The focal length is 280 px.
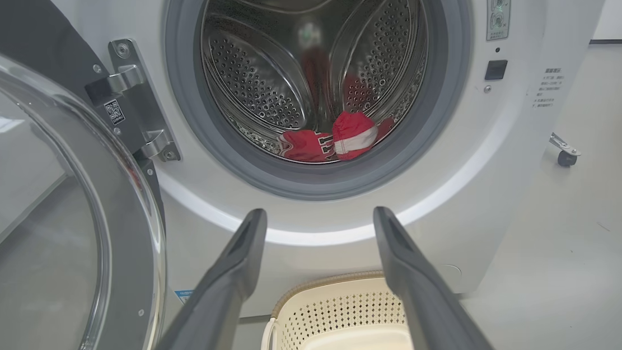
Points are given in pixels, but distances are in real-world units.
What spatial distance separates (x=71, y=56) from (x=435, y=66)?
33.2cm

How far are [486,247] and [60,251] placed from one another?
0.523 m

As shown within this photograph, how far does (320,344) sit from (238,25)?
61.6 centimetres

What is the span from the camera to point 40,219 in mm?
172

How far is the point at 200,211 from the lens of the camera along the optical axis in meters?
0.358

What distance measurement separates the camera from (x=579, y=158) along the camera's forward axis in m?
0.893

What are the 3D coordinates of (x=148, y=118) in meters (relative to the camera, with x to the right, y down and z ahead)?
(-0.172, -0.059, 0.286)

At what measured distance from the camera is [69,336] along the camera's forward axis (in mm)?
193

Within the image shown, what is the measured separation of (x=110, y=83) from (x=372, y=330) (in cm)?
52.0

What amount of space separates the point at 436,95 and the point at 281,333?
15.28 inches

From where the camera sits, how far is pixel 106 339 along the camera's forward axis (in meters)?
0.214

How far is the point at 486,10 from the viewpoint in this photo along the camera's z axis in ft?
0.822

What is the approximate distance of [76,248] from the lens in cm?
19.9

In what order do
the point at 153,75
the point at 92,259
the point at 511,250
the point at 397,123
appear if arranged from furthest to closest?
the point at 511,250 > the point at 397,123 > the point at 153,75 > the point at 92,259

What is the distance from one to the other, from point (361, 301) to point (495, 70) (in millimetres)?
388

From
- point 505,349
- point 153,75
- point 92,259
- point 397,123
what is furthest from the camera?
point 505,349

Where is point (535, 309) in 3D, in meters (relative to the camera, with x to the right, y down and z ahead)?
(0.428, 0.257, 0.505)

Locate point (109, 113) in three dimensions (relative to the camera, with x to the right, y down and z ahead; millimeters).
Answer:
(-173, -52, 230)

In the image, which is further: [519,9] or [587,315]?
[587,315]

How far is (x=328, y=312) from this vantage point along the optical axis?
18.31 inches

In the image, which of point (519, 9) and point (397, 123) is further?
point (397, 123)

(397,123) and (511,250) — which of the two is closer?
(397,123)

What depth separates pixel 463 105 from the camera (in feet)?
1.011
